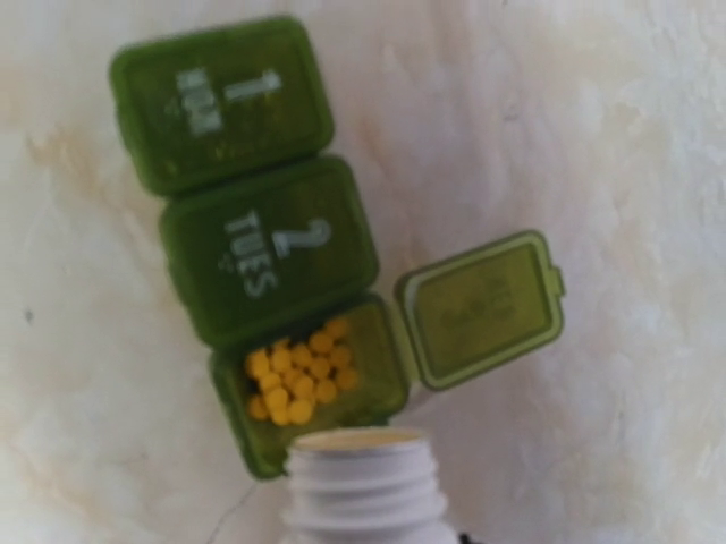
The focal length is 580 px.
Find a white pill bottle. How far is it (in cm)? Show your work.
Pixel: (364, 484)
Endpoints: (289, 486), (438, 486)
Size in the image = 438 - 289 = 149 px
Actual size ≈ 2.2 cm
Depth = focal length · actual size / size in the image = 580 · 2.2 / 149 = 8.6 cm
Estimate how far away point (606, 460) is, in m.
0.187
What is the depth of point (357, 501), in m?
0.078
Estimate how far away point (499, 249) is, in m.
0.132
